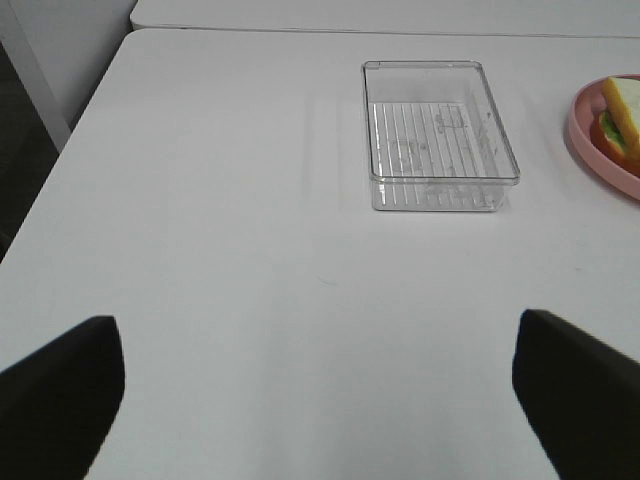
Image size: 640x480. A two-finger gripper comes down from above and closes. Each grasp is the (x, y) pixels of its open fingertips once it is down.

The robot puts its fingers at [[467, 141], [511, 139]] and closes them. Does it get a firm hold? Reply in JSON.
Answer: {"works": true}

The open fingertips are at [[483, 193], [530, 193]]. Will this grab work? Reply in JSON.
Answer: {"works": false, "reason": "finger_hits_object"}

